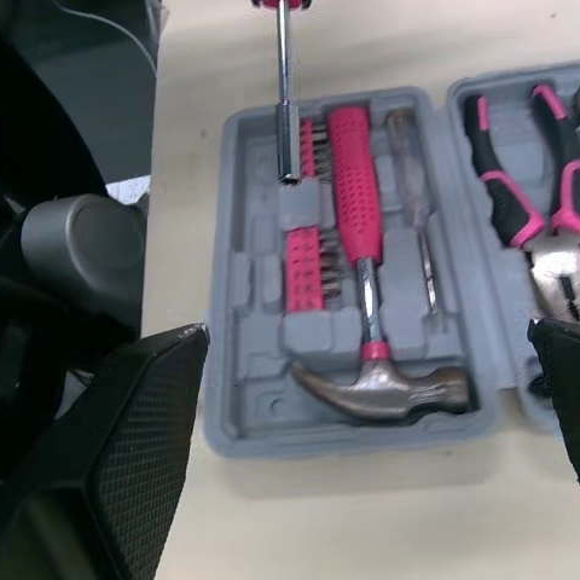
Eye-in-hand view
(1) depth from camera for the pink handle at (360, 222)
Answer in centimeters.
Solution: About 23.3 centimeters.
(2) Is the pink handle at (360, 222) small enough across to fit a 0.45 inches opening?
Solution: No
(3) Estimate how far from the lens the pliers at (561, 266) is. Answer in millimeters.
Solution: It's about 209 millimeters away.
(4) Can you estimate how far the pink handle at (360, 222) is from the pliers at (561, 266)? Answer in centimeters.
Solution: It's about 9.3 centimeters.
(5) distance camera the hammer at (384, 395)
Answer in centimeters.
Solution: The depth is 19.4 centimeters.
